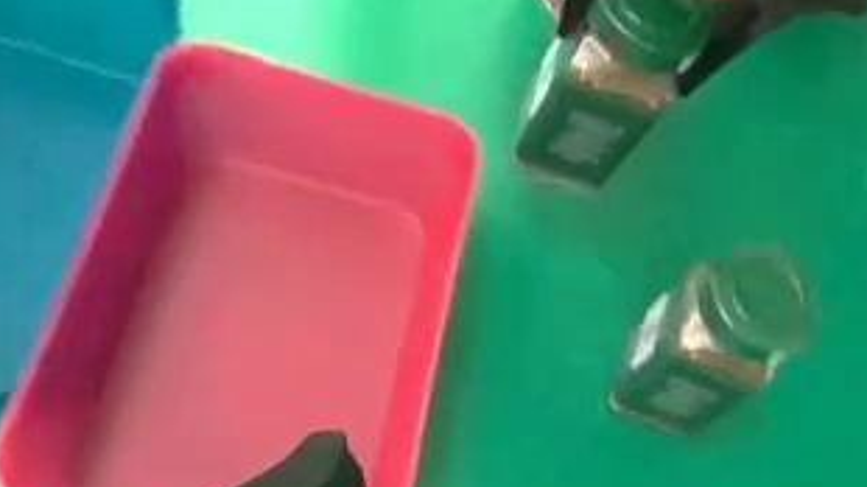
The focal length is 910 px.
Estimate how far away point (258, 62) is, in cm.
34.9
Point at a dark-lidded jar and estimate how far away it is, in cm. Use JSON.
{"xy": [605, 85], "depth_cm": 32.1}
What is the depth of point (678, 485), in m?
0.41
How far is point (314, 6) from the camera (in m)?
0.45
